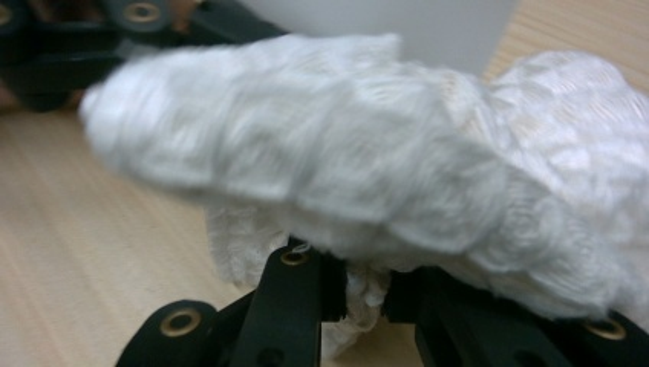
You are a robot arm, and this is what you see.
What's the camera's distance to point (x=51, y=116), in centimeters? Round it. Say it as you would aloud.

Seventeen centimetres.

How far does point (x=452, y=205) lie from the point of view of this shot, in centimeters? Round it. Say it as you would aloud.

Five centimetres.

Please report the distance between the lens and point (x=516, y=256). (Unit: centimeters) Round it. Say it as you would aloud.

Five centimetres.

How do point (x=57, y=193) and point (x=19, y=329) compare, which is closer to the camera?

Point (x=19, y=329).

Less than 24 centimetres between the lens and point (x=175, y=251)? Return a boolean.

True

